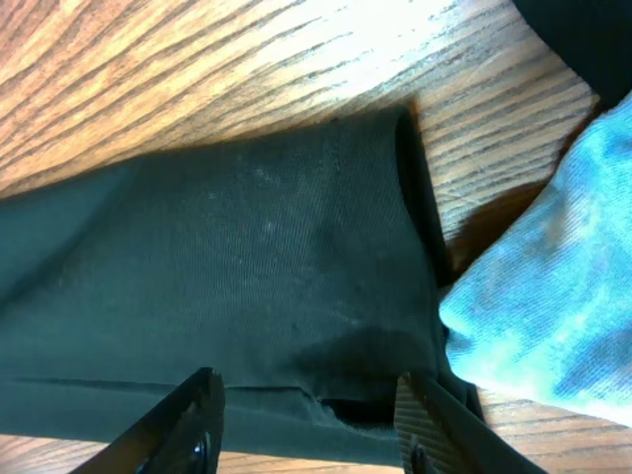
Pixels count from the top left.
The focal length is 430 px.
the black fabric at (240, 257) L/R of the jaws: Left
the dark fabric at (608, 37) in-plane end effector correction: 6.6 centimetres right; 7.2 centimetres up
